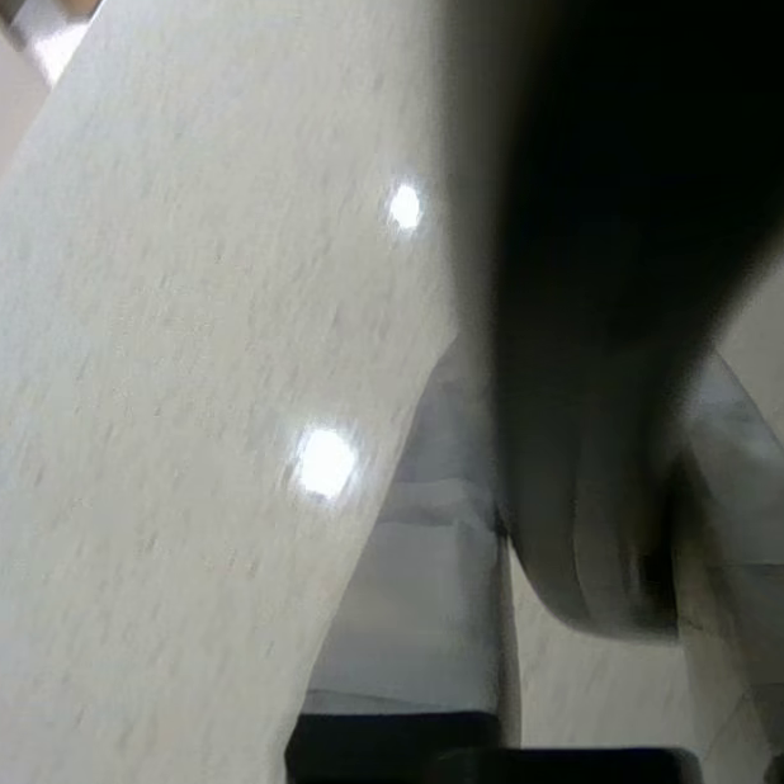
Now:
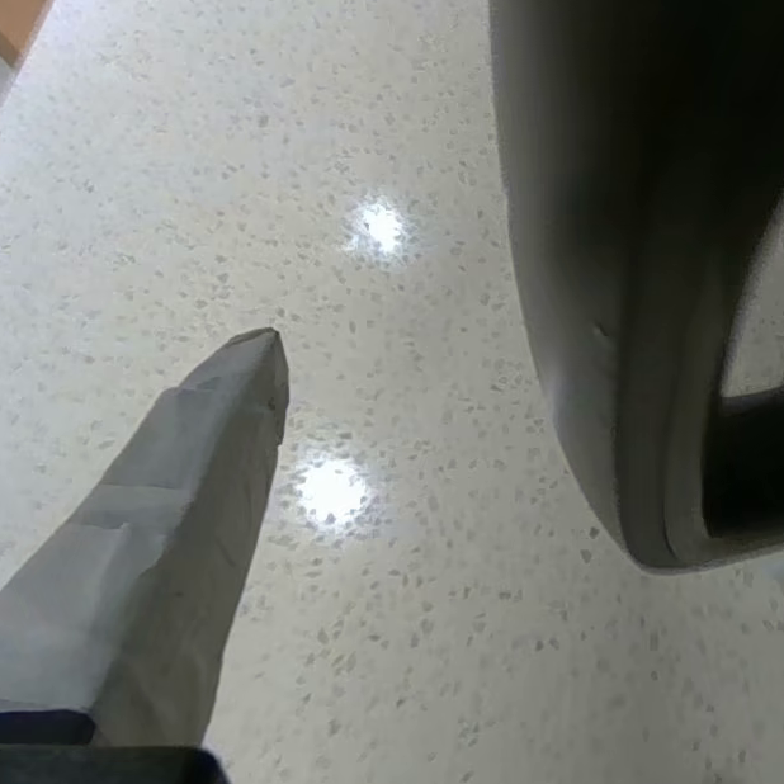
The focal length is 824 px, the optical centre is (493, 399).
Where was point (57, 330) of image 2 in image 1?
[131, 275]
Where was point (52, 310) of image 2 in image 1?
[126, 251]
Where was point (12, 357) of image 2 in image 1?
[77, 300]
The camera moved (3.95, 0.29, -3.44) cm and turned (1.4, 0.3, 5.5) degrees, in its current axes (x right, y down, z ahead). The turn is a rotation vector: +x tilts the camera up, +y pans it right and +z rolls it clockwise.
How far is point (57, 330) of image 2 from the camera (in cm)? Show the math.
Match in image 1: (131, 275)
Lens distortion: small
Corrected for the turn = (131, 275) rotated by (-1.4, -0.3, -5.5) degrees = (118, 331)
Disparity in x = 118 − 57 = 61 px
Pixels from centre = 118 − 493 = -375 px
Depth = (focal length × move right − pixels from centre × move ahead) / disparity = (824 × 3.95 − (-375) × (-3.44)) / 61 = (3254.8 − 1290) / 61 = 1964.8 / 61 = 32.2 cm
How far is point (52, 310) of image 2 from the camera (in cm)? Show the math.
Match in image 1: (126, 251)
Lens distortion: small
Corrected for the turn = (126, 251) rotated by (-1.4, -0.3, -5.5) degrees = (111, 307)
Disparity in x = 111 − 52 = 59 px
Pixels from centre = 111 − 493 = -382 px
Depth = (focal length × move right − pixels from centre × move ahead) / disparity = (824 × 3.95 − (-382) × (-3.44)) / 59 = (3254.8 − 1314.08) / 59 = 1940.72 / 59 = 32.9 cm
